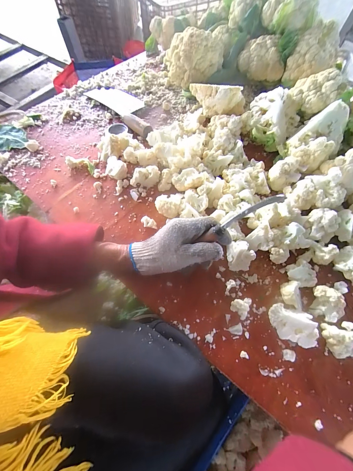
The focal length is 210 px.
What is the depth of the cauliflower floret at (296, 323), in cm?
30.7
